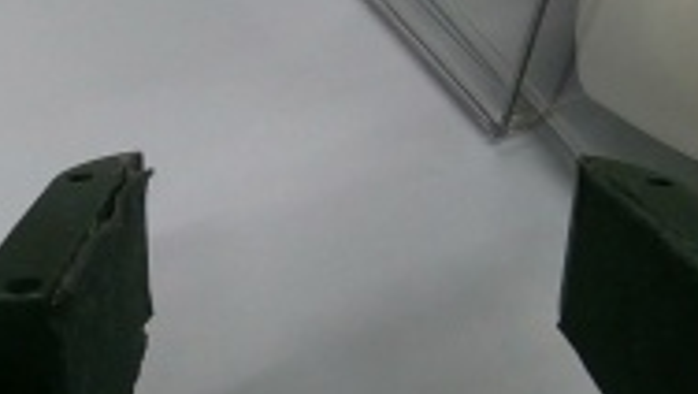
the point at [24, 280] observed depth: 6.7 cm
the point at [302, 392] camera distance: 12.7 cm
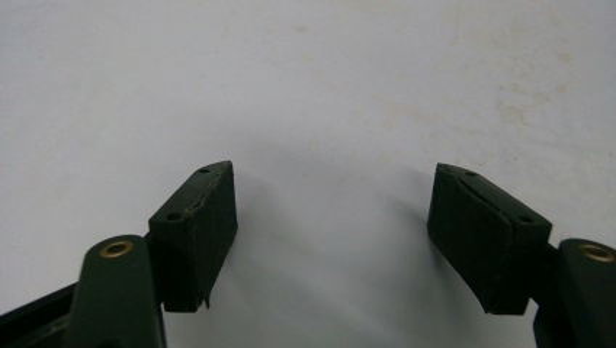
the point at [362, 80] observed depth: 14.3 cm
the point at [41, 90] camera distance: 13.5 cm
